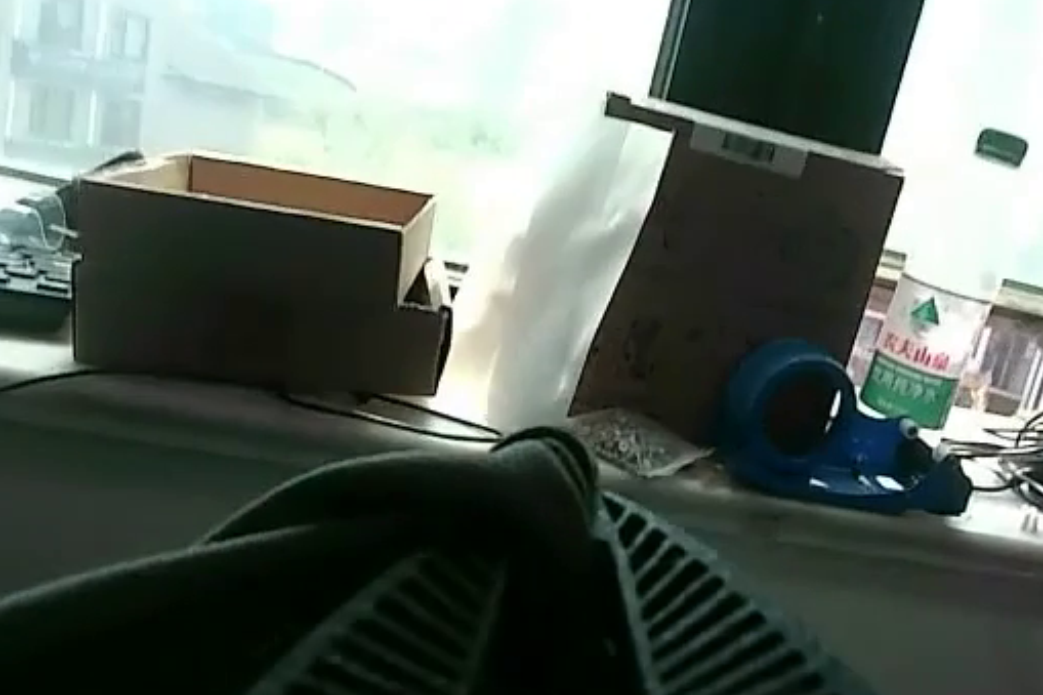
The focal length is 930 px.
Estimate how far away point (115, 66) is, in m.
0.88
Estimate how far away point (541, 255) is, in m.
0.60
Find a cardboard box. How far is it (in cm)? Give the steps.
Location: (757, 249)
Edge pixels: (682, 433), (758, 127)
Apparent span = sqrt((758 - 682)^2 + (433 - 127)^2) = 315 px
Actual span: about 20.4 cm
Depth = focal length * actual span / apparent span = 930 * 20.4 / 315 = 60.2 cm
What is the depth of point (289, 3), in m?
0.88
